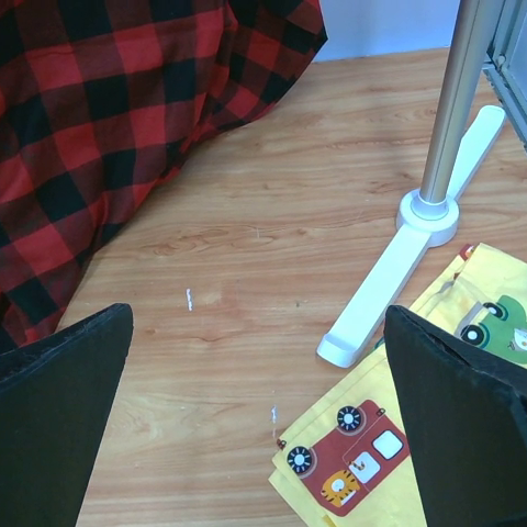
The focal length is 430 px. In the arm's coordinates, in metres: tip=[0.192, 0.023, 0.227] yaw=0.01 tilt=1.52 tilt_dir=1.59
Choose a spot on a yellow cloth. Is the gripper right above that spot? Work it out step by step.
Yellow cloth: at (491, 299)
Spot straight below the gripper: (301, 458)
Offset right in the image ≈ 0.171 m
Offset up in the image ≈ 0.122 m
Image right, in the arm's axes = (cos(yaw), sin(yaw)) = (cos(0.01), sin(0.01)) = (1.000, 0.010)
Image up, in the arm's axes = (-sin(yaw), cos(yaw)) = (-0.010, 1.000)
Move = offset right × image right + offset up × image up = 0.171 × (1.000, 0.010) + 0.122 × (-0.010, 1.000) = (0.170, 0.124) m
New position = tip + move = (0.192, 0.023) + (0.170, 0.124) = (0.362, 0.147) m
Length of the move = √(0.170² + 0.124²) = 0.210 m
Lined up (within 0.02 m)? 0.210 ≥ 0.02, so no
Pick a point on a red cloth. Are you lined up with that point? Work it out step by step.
Red cloth: at (69, 107)
Spot straight below the gripper: (301, 458)
Offset right in the image ≈ -0.197 m
Offset up in the image ≈ 0.283 m
Image right, in the arm's axes = (cos(yaw), sin(yaw)) = (cos(0.01), sin(0.01)) = (1.000, 0.010)
Image up, in the arm's axes = (-sin(yaw), cos(yaw)) = (-0.010, 1.000)
Move = offset right × image right + offset up × image up = -0.197 × (1.000, 0.010) + 0.283 × (-0.010, 1.000) = (-0.200, 0.281) m
New position = tip + move = (0.192, 0.023) + (-0.200, 0.281) = (-0.008, 0.304) m
Length of the move = √((-0.200)² + 0.281²) = 0.345 m
Lined up (within 0.02 m)? 0.345 ≥ 0.02, so no
